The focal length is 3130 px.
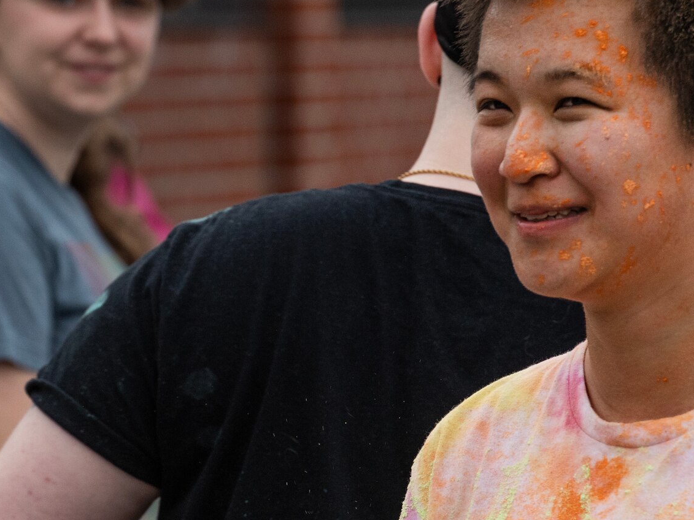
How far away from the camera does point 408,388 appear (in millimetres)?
3697

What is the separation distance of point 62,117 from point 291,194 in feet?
6.95

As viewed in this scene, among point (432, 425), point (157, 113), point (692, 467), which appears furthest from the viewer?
point (157, 113)

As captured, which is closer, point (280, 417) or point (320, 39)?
point (280, 417)

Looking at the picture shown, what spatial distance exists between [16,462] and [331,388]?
0.42m

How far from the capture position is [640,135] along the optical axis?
2693 mm

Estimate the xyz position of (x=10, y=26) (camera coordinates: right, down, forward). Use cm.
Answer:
(-64, -45, 600)

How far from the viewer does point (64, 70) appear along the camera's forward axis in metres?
5.86

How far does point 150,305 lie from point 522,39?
1.13 metres

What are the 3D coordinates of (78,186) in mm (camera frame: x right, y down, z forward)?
(-543, -148, 6333)

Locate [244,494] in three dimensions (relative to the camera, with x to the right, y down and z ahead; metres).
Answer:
(-0.12, 0.28, 3.70)

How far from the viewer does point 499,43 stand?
2792 mm

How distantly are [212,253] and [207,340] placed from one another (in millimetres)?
115

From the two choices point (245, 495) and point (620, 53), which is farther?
point (245, 495)

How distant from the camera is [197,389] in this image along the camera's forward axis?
3.72 meters

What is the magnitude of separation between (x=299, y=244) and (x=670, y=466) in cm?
117

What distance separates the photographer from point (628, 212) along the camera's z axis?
2709 millimetres

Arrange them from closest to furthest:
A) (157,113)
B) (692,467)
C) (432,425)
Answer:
(692,467), (432,425), (157,113)

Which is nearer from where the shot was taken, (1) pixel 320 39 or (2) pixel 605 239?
(2) pixel 605 239

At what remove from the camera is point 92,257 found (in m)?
5.56

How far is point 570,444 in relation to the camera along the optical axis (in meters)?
2.82

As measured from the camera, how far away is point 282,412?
12.1 feet

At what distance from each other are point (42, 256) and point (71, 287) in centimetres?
8
